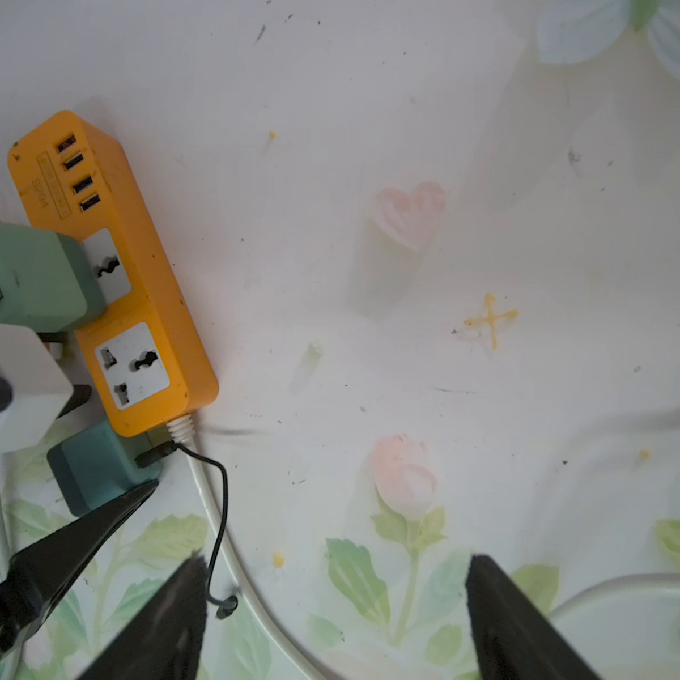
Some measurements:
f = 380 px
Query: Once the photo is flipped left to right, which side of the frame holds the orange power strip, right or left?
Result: right
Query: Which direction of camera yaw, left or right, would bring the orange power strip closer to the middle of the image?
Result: left
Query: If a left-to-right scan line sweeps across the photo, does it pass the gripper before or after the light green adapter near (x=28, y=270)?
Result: after
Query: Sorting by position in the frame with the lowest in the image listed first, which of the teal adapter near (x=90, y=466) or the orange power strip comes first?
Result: the teal adapter
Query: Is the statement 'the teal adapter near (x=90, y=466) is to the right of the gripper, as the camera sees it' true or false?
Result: false
